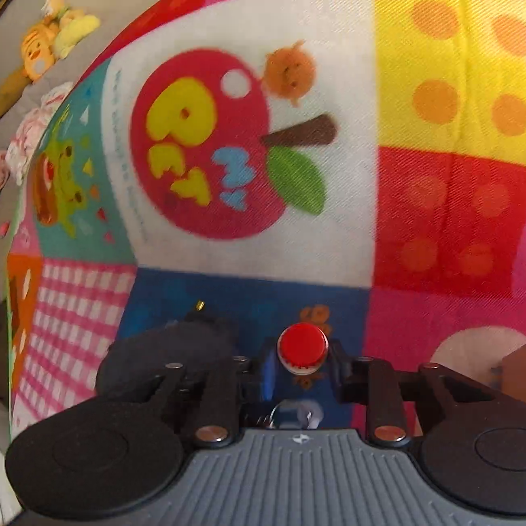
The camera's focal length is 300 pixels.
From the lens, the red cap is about 11.6 cm away.
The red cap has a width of 1.8 cm.
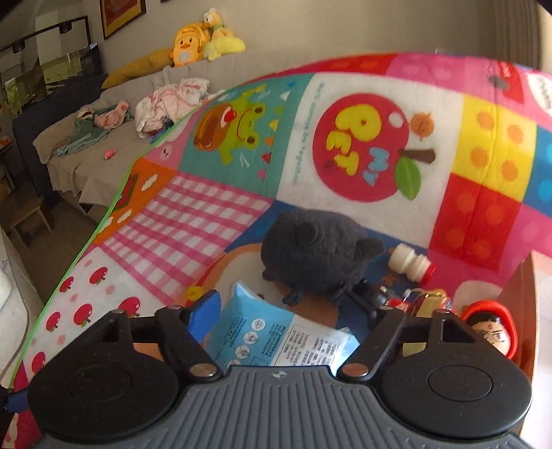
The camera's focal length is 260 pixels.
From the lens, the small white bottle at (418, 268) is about 20.4 cm away.
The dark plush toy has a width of 7.7 cm.
